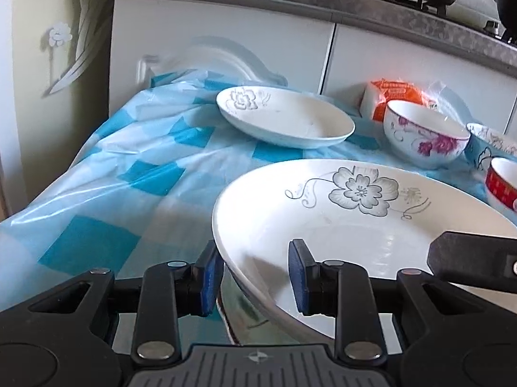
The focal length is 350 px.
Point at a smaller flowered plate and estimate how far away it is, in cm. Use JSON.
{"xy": [287, 117], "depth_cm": 45.5}
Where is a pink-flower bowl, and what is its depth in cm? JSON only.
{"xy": [425, 137], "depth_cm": 37.1}
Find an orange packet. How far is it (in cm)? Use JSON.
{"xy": [396, 94], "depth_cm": 48.6}
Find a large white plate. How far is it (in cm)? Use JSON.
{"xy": [358, 222], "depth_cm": 21.6}
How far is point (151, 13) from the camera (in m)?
0.509
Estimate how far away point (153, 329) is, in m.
0.065
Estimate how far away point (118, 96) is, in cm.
57.5
